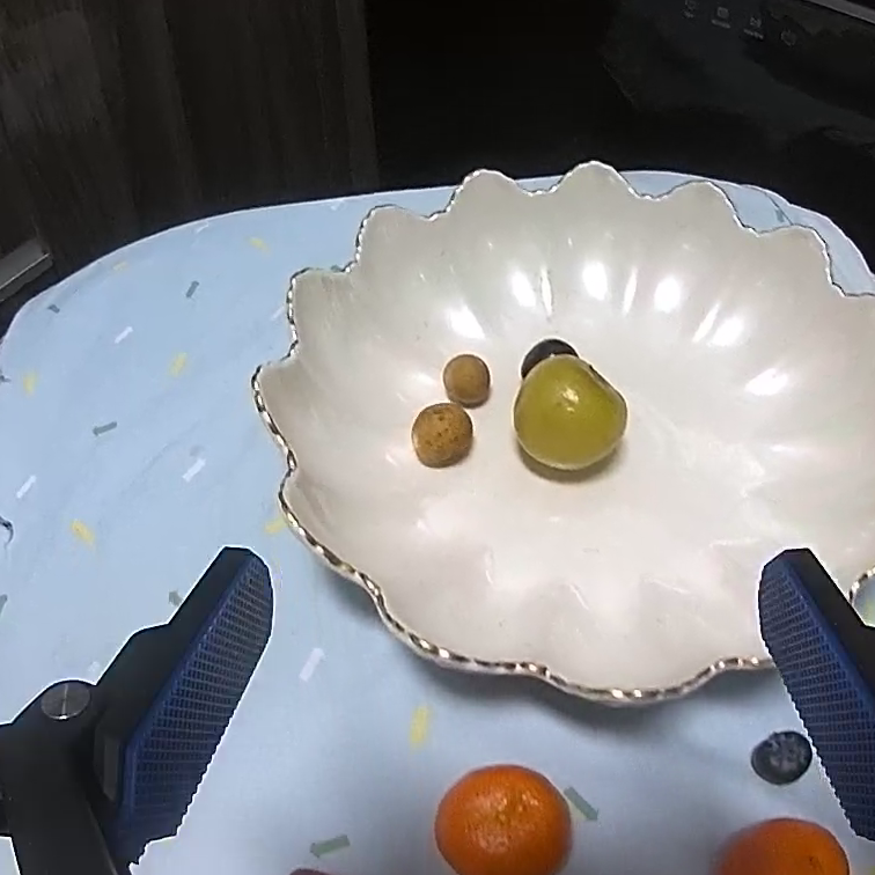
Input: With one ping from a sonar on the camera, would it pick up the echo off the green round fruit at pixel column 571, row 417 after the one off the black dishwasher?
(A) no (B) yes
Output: A
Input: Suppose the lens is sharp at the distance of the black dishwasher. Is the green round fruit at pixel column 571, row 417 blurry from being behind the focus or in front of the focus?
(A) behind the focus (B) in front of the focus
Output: B
